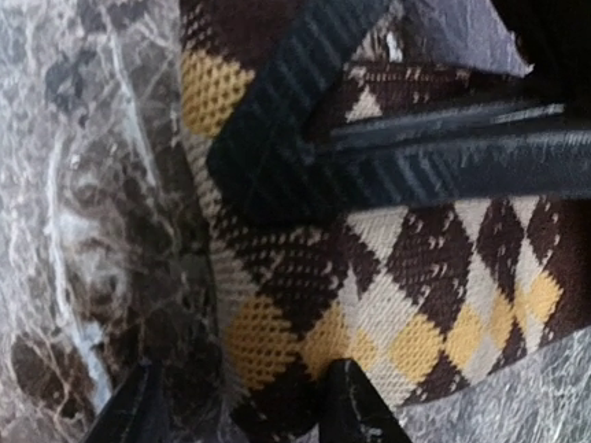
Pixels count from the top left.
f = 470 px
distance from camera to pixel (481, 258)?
About 11.7 centimetres.
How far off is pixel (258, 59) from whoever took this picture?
About 7.7 centimetres.
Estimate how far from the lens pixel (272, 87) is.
About 7.0 centimetres.
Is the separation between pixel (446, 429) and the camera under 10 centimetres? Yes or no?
No.
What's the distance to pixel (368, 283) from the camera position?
About 9.8 centimetres.
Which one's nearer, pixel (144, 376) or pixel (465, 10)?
Pixel (144, 376).
